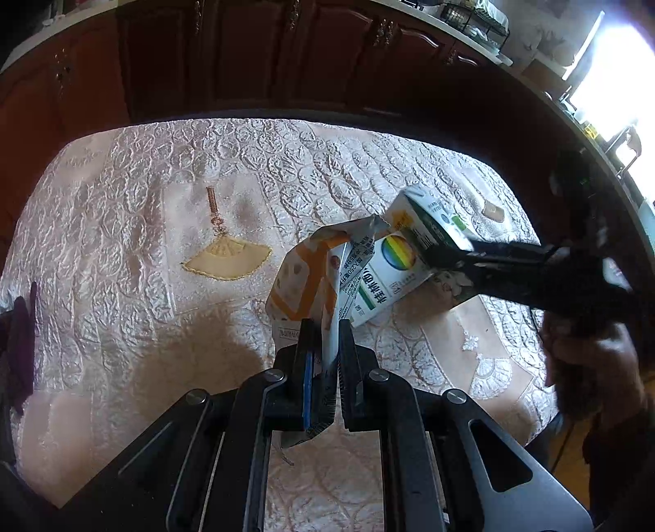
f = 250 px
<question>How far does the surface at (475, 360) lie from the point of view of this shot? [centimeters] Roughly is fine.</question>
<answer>20 cm</answer>
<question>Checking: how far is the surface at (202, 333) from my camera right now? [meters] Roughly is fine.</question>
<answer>0.17 m</answer>
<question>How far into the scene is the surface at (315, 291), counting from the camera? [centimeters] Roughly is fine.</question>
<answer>12 cm</answer>
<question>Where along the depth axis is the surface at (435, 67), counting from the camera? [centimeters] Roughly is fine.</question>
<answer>94 cm</answer>
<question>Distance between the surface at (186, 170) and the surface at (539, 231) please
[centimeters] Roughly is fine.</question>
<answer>151 cm</answer>
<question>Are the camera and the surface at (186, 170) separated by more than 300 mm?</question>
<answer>No</answer>
